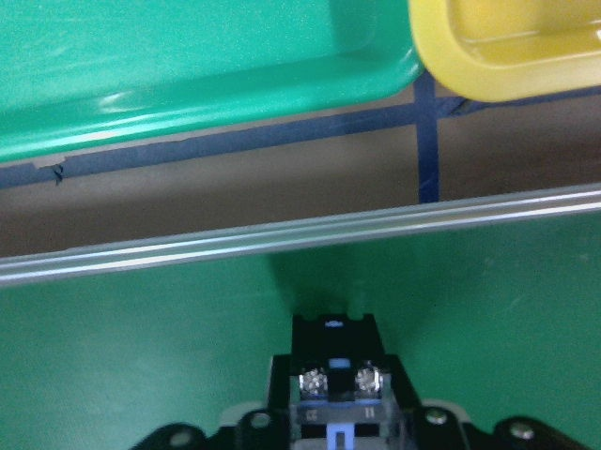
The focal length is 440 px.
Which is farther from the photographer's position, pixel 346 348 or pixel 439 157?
pixel 439 157

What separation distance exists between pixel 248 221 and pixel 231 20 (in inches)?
3.68

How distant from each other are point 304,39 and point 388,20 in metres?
0.04

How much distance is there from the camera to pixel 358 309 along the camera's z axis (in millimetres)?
163

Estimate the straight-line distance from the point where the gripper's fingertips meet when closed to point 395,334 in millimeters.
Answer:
29

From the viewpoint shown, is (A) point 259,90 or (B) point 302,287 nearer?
(B) point 302,287

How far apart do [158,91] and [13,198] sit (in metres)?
0.09

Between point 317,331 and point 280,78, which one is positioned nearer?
point 317,331

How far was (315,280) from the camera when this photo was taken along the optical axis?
159mm

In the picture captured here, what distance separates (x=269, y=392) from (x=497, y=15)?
0.18 meters

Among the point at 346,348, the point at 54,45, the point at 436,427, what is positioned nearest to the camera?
the point at 436,427

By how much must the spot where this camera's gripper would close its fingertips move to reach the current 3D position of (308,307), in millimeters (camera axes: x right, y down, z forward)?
(-10, -27, 2)

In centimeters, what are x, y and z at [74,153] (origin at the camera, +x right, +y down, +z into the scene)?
(-10.9, -3.5, 20.9)

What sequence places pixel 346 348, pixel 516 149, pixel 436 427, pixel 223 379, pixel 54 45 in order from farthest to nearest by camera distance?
pixel 516 149 → pixel 54 45 → pixel 223 379 → pixel 346 348 → pixel 436 427

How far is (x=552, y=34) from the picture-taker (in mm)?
194

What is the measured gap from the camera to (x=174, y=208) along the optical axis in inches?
8.62

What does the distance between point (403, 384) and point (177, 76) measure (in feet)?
0.52

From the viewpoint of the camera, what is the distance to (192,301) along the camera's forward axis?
160 millimetres

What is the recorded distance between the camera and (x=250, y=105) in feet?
0.59

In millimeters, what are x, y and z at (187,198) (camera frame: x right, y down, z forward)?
(-57, -13, 218)

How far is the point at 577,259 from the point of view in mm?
158

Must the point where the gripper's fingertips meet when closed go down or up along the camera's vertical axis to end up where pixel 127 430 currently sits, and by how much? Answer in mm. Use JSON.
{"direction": "down", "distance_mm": 27}

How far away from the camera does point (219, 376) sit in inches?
6.73

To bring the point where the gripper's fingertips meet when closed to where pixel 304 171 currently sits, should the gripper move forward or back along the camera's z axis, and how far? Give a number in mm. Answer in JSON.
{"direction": "forward", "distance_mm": 55}

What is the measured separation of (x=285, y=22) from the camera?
0.19 metres

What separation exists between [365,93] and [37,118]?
0.14 meters

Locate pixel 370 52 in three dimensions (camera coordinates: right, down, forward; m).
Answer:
(0.030, -0.076, 0.190)
